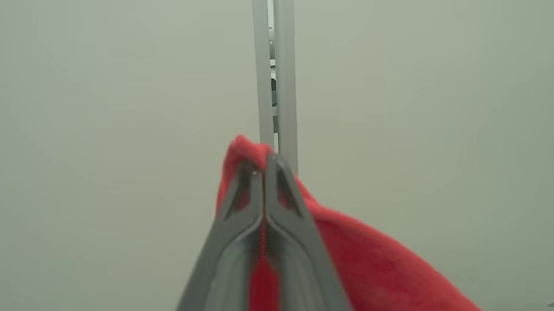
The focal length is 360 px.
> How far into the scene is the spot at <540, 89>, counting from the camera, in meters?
0.976 m.
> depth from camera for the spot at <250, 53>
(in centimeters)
64.9 cm.
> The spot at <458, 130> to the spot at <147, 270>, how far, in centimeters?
77.0 cm.
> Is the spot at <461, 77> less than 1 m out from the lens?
Yep.
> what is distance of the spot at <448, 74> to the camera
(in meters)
0.850 m.
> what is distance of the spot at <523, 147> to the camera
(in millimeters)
989 mm.
